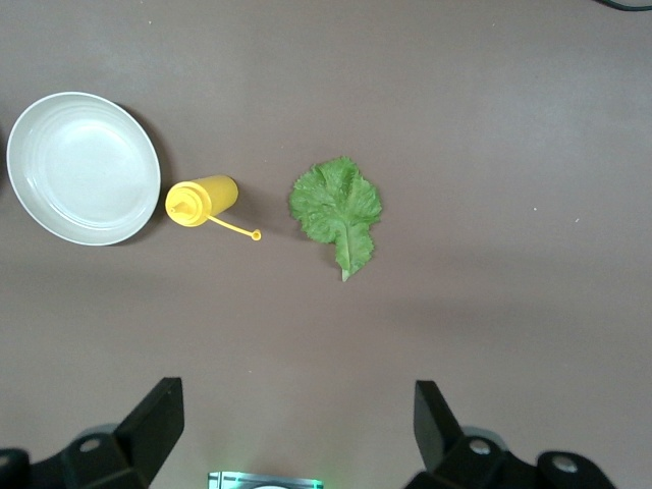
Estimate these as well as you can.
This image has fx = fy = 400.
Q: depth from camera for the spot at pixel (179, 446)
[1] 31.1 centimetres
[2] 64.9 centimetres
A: 2
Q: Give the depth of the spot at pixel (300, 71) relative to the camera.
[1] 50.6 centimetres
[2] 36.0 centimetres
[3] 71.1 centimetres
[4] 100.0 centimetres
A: 1
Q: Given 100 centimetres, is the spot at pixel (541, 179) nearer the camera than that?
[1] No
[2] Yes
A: 2
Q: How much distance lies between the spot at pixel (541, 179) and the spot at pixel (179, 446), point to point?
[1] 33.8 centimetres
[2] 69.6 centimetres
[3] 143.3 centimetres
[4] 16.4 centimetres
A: 2
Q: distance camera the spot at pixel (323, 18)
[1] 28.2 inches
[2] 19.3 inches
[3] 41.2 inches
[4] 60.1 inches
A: 2
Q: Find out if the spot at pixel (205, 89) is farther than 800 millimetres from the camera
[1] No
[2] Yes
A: 1
